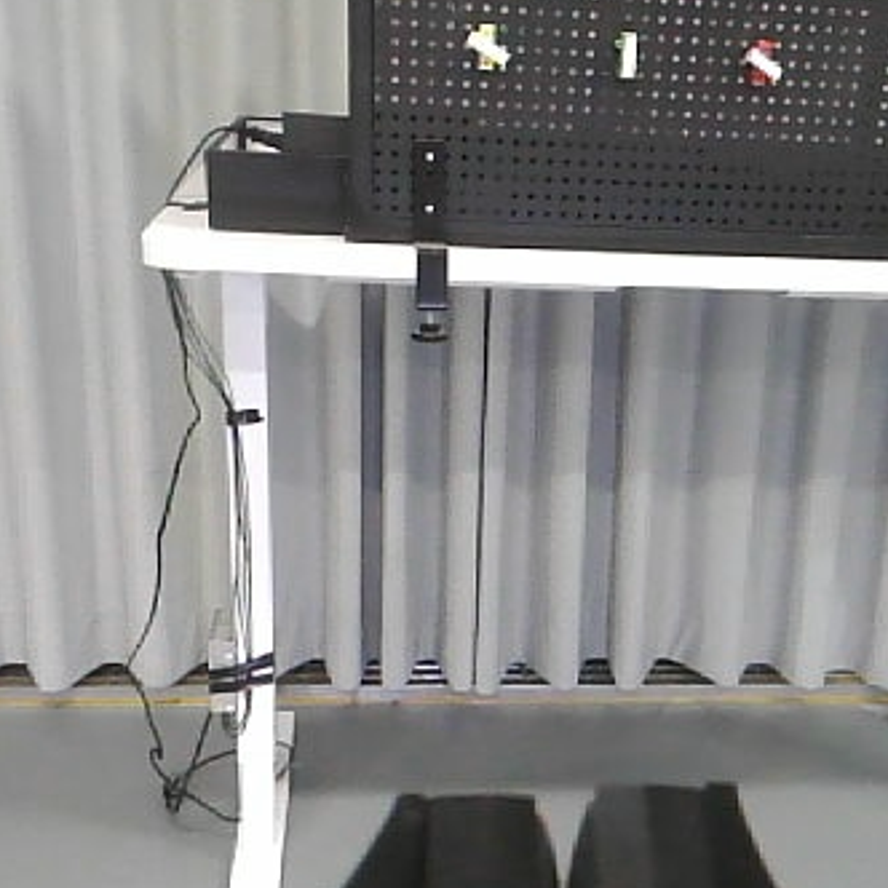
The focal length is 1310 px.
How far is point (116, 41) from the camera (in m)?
1.745
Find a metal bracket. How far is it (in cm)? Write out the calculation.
Pixel: (429, 153)
Opposite edges: (430, 140), (430, 341)
Size in the image = 341 - 140 = 201 px
True size ≈ 17.9 cm
Distance from the camera = focal length × true size / size in the image = 1310 × 17.9 / 201 = 116.7 cm
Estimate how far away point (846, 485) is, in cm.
215.3
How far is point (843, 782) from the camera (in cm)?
200.1
